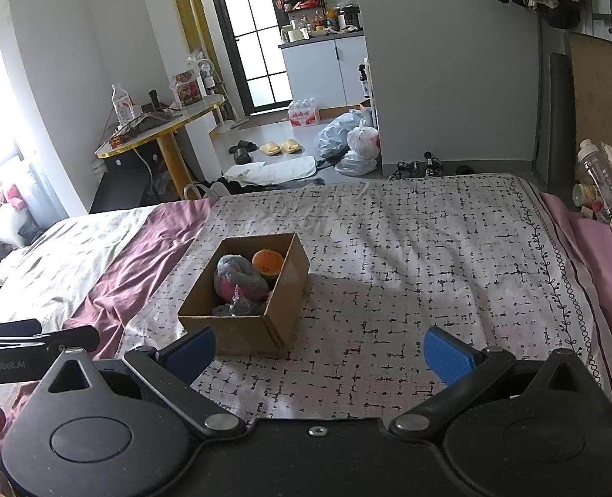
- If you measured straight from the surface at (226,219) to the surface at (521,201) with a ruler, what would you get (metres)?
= 0.71
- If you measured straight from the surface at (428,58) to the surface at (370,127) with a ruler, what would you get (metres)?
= 0.51
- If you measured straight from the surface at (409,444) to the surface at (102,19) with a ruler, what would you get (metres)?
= 2.18
